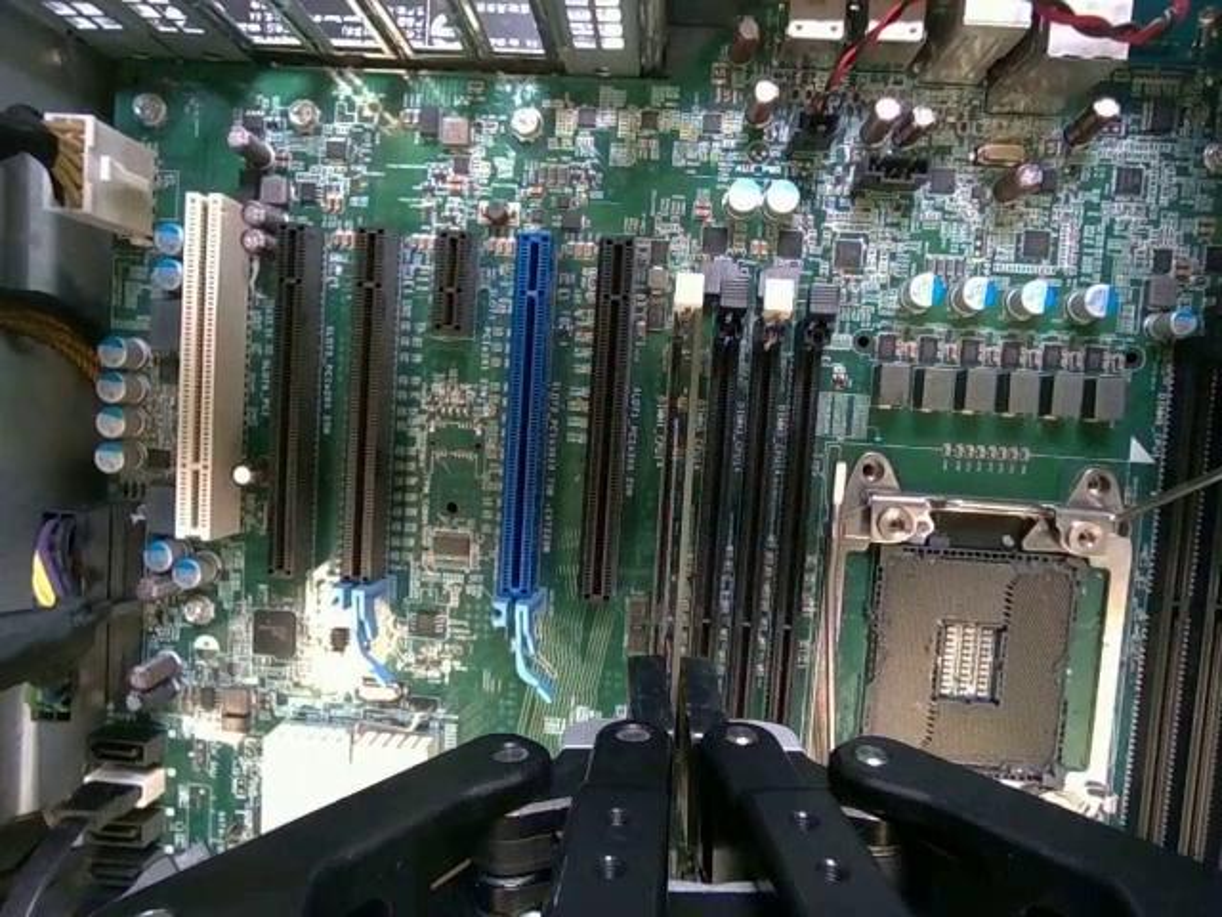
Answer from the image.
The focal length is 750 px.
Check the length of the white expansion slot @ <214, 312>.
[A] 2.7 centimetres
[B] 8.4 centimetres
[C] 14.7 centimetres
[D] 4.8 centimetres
[B] 8.4 centimetres
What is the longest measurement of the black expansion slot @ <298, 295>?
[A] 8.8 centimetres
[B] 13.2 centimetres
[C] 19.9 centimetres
[A] 8.8 centimetres
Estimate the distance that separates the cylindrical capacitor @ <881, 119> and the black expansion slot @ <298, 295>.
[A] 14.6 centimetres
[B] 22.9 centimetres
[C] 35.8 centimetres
[A] 14.6 centimetres
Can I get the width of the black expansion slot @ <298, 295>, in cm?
1.1 centimetres
